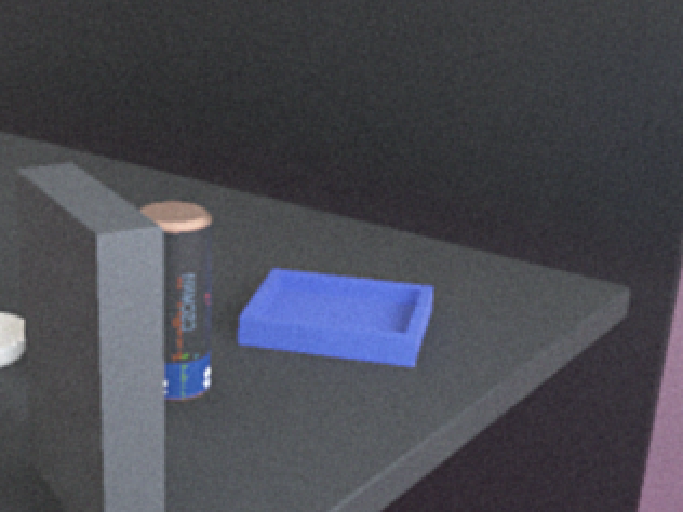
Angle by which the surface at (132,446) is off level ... 90 deg
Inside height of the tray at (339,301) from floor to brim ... 0.015 meters
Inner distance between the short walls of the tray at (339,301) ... 0.121 meters
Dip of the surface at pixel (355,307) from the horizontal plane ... 2 deg
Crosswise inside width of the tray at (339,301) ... 0.096 meters
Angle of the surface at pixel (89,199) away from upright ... 90 deg
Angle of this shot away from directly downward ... 70 deg
